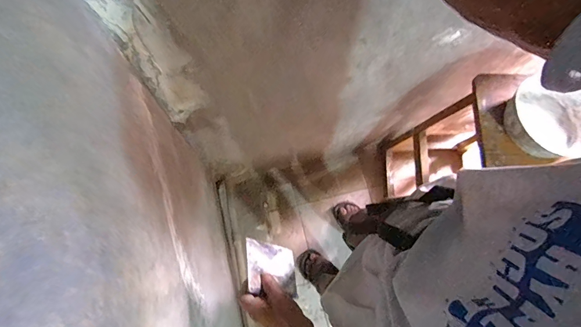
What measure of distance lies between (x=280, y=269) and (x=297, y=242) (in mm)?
789

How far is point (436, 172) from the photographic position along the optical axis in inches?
57.12

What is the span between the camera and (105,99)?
0.45 metres

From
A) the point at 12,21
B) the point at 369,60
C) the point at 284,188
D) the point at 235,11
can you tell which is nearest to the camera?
the point at 12,21

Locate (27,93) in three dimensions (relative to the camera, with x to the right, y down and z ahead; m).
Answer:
(-0.208, -0.056, 0.284)

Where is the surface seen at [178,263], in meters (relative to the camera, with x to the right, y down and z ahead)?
(-0.191, 0.170, 0.618)

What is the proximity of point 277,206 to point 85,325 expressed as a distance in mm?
1150

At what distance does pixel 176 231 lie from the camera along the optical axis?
2.136ft

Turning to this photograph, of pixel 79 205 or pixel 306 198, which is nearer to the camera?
pixel 79 205

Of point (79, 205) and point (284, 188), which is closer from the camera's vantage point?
point (79, 205)

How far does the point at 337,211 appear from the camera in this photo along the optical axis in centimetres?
144.9

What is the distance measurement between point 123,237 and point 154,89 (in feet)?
1.12

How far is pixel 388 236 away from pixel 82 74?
43.0cm

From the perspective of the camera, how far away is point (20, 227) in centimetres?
24.4

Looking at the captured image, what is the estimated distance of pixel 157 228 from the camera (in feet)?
1.79

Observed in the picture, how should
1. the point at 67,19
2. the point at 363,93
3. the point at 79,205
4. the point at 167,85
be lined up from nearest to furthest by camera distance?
the point at 79,205, the point at 67,19, the point at 167,85, the point at 363,93

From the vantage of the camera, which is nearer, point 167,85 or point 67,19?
point 67,19

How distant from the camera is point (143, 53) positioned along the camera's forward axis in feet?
1.87

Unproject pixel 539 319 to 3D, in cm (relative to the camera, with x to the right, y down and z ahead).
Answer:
(15.5, 9.7, 22.6)

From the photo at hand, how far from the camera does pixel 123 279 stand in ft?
1.26

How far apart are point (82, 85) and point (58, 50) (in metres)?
0.04

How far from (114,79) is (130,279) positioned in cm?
27.8

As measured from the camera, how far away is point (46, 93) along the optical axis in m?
0.31
